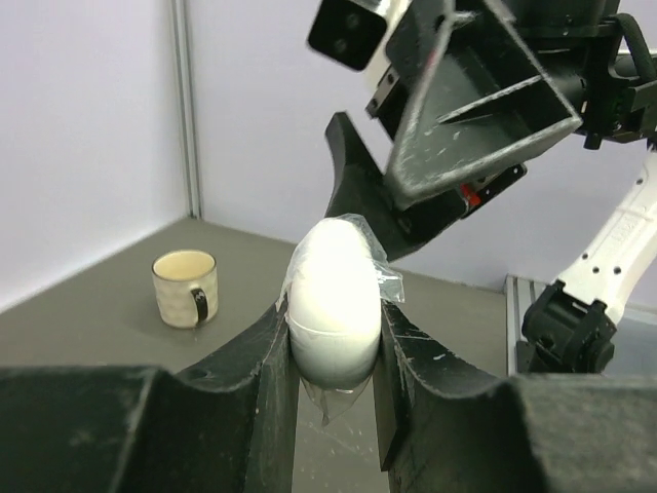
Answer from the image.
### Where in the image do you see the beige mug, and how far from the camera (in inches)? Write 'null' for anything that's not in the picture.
<185, 289>, 21.4 inches

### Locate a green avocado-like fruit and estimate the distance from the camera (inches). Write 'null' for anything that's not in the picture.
null

